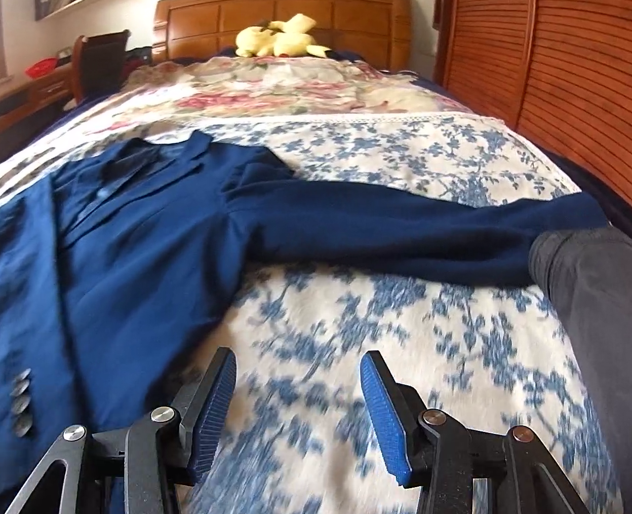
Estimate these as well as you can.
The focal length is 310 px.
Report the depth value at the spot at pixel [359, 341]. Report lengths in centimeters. 20.1 cm.
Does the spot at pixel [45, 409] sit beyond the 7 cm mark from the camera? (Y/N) Y.
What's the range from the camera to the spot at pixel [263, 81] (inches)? 43.4 in.
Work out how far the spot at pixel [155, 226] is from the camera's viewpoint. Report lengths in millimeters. 270 mm.
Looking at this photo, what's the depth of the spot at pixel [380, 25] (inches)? 52.3 in.
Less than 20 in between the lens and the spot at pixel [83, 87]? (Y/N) N.
